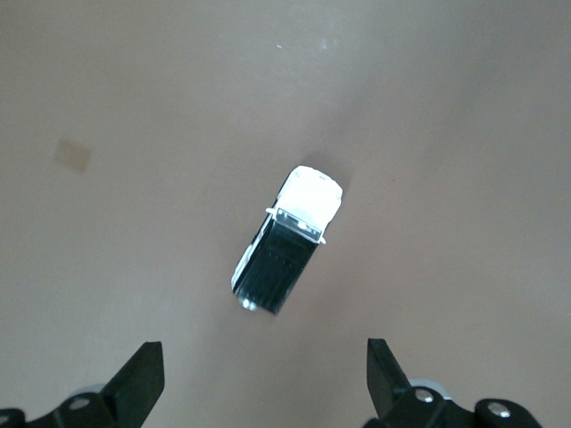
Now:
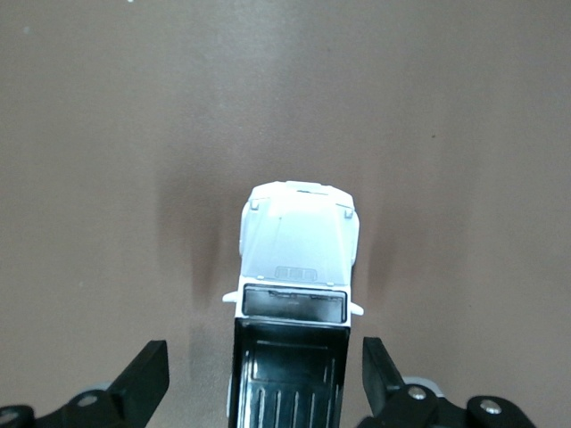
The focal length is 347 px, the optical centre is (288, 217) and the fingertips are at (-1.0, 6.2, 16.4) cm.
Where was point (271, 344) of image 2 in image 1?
[283, 236]
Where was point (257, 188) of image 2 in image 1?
[300, 167]
